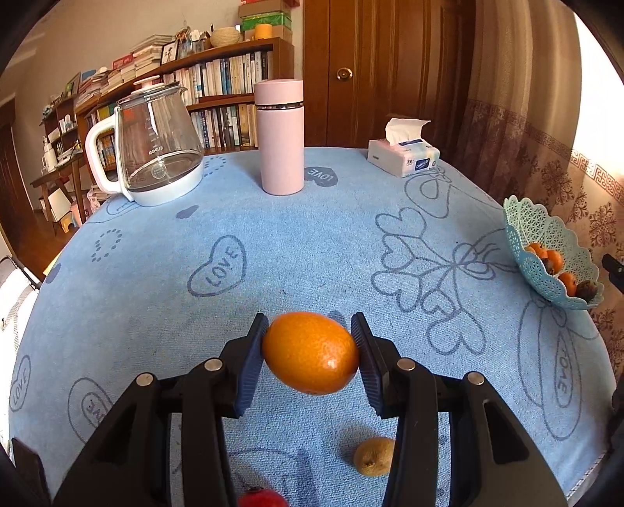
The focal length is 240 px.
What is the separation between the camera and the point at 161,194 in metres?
0.306

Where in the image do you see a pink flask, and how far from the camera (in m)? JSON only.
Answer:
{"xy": [281, 135], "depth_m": 0.275}

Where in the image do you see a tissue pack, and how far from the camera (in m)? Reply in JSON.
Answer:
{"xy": [404, 154], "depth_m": 0.362}

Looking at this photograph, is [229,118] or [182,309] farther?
[229,118]

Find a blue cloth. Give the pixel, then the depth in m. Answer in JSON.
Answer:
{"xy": [312, 242], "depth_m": 0.255}

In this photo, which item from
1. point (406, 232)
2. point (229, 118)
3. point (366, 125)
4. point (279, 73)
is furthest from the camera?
point (366, 125)

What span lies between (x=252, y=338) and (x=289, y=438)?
8.5cm

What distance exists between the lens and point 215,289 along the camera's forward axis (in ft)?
0.674

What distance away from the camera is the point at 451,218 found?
0.978 ft

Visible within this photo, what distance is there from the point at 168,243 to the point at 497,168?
0.997 m

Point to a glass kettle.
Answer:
(155, 145)

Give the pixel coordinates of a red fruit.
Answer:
(263,498)

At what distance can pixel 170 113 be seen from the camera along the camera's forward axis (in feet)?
0.891

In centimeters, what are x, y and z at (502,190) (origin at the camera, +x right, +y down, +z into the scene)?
(72.2, -25.0, 65.9)

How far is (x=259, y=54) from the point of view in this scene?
74.1cm

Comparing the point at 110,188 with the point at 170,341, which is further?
the point at 110,188

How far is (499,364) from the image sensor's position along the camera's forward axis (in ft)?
0.470

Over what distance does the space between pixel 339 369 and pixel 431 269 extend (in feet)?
0.602

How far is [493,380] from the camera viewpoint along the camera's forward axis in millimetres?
134

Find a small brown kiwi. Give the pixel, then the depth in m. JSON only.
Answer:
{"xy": [374, 455], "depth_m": 0.095}

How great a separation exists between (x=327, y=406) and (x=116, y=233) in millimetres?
332

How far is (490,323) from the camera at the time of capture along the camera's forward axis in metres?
0.175

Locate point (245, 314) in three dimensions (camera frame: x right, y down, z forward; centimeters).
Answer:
(-5.2, 4.7, 18.9)
